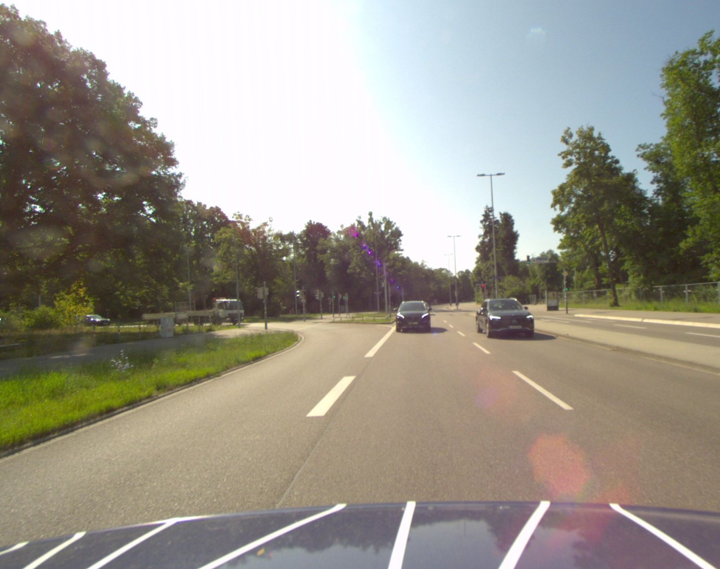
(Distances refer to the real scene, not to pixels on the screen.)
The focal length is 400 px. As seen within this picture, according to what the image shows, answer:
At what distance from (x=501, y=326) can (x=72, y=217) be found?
1129 inches

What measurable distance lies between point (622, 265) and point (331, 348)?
47.7 m

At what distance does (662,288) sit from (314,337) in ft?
105

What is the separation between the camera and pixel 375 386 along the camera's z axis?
7843 mm

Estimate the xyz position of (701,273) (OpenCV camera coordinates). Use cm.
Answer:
(3057, -97, 3168)

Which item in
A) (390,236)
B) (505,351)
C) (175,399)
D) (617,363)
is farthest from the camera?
(390,236)

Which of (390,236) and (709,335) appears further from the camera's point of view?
(390,236)

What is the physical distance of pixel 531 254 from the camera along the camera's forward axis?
37955 millimetres

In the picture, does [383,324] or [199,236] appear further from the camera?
[199,236]

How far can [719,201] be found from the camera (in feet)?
88.4

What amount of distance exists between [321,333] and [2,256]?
14116mm

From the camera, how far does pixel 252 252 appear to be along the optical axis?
5603 cm

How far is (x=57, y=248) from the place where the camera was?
31.6 meters

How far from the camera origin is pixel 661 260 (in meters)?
34.4

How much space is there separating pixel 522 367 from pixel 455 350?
12.7 feet

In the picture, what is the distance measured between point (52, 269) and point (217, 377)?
25.3m

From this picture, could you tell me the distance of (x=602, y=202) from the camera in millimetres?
38566

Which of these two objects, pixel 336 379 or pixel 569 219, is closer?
pixel 336 379

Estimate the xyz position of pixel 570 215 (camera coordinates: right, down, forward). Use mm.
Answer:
(24413, -7850, 43057)

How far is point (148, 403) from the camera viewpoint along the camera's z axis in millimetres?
7635

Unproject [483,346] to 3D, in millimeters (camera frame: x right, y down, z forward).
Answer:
(4476, 2202, 13521)

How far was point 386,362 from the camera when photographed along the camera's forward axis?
11017 mm

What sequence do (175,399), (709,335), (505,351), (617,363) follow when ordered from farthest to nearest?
(709,335)
(505,351)
(617,363)
(175,399)
